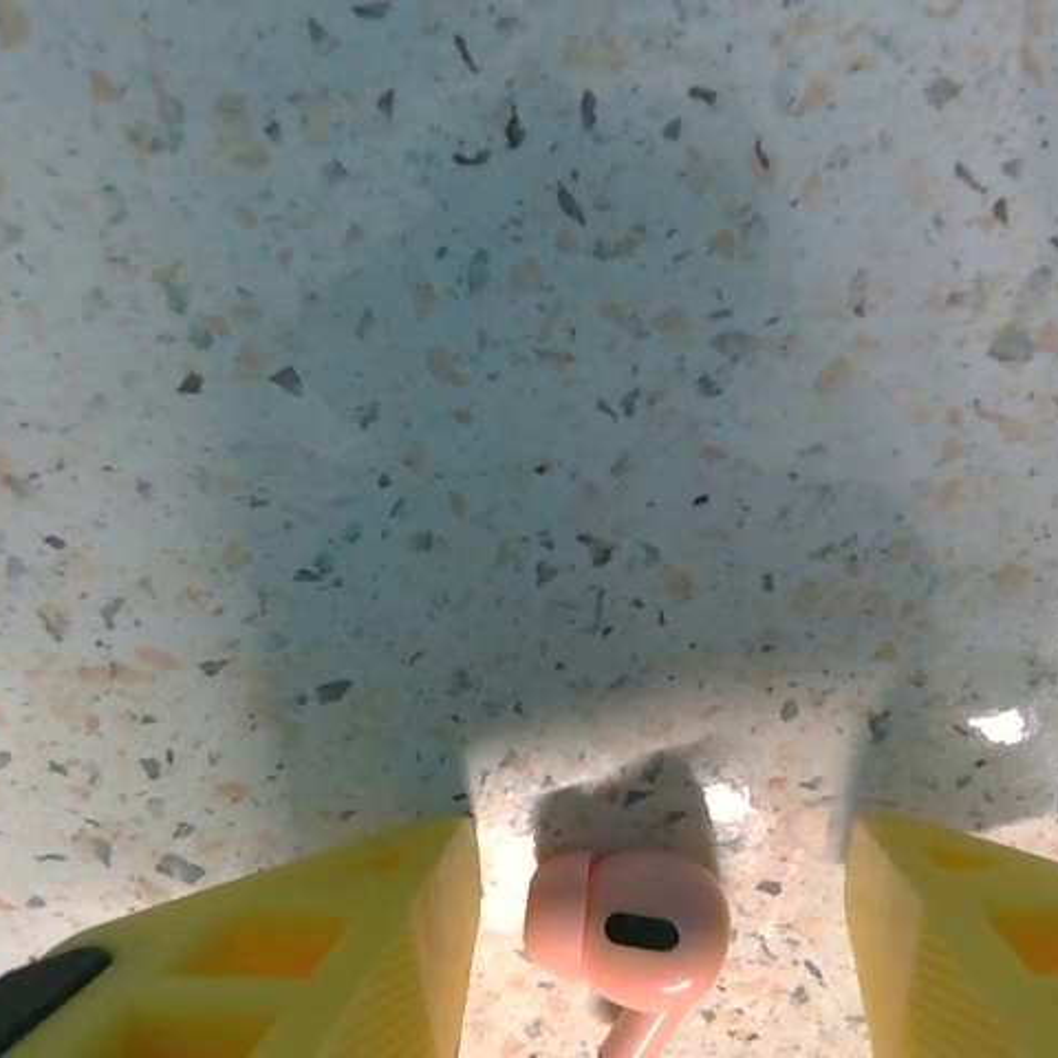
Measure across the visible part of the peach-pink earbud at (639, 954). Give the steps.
Physical size ~ 2.0 cm
Opposite edges: (527, 954), (724, 954)
Apparent size = 724 - 527 = 197 px
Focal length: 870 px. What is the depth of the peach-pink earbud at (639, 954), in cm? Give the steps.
Distance from the camera = focal length * physical size / apparent size = 870 * 2.0 / 197 = 8.8 cm
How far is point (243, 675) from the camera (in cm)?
8.6
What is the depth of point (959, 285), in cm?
7.8
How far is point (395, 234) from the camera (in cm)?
7.4
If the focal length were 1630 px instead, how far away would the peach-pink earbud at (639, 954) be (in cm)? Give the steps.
Distance from the camera = focal length * physical size / apparent size = 1630 * 2.0 / 197 = 16.5 cm
